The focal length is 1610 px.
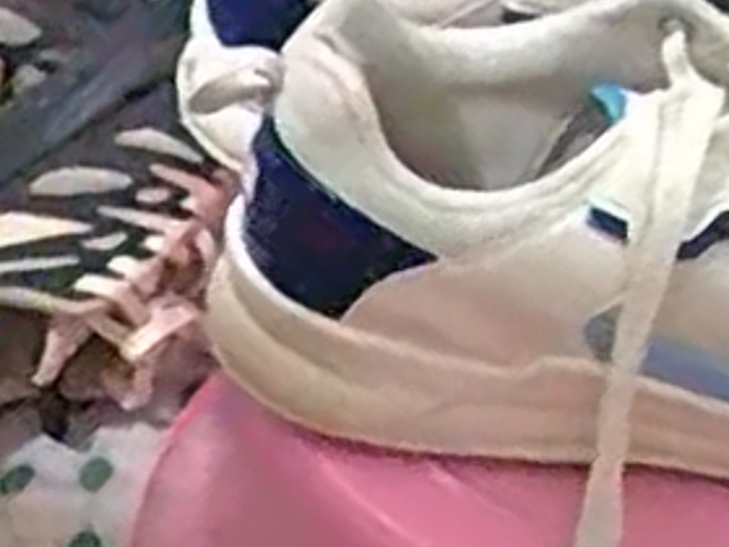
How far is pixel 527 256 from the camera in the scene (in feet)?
1.321

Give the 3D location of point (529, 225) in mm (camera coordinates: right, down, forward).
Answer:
(41, -12, 398)

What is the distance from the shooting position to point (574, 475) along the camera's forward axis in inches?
17.55

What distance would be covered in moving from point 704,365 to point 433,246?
0.079m

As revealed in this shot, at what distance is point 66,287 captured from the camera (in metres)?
0.633

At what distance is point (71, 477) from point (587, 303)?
324 mm

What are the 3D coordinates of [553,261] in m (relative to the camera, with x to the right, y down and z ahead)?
(0.047, -0.003, 0.402)

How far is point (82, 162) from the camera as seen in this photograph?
2.202 ft

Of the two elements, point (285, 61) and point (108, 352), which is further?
point (108, 352)

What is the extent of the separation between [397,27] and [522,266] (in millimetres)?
97

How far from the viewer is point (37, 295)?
635 mm

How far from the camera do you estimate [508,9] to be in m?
0.479

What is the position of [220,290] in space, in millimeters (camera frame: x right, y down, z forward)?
(-41, 5, 461)

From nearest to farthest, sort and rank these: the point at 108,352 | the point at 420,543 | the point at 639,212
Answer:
the point at 639,212
the point at 420,543
the point at 108,352

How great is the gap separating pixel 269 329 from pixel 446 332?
0.054 metres

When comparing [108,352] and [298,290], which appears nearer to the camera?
[298,290]

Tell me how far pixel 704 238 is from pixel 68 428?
368 mm

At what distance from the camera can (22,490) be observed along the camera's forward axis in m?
0.666

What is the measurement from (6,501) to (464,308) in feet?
0.995

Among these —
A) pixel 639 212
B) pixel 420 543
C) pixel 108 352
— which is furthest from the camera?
pixel 108 352

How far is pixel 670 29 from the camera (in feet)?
1.466

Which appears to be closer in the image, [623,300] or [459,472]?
[623,300]

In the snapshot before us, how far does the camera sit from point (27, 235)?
650 millimetres
